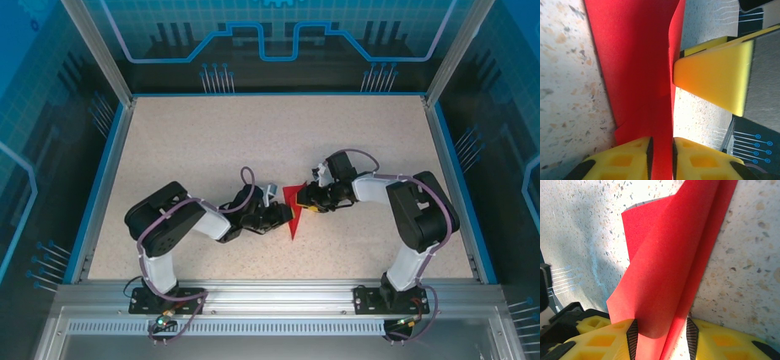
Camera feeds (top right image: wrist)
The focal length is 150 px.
- the red paper located at [636, 54] z-depth: 81 millimetres
- the surface at [685, 164] z distance from camera: 59 millimetres
- distance camera to the surface at [703, 113]: 233 millimetres
- the surface at [771, 140] distance to camera: 566 millimetres
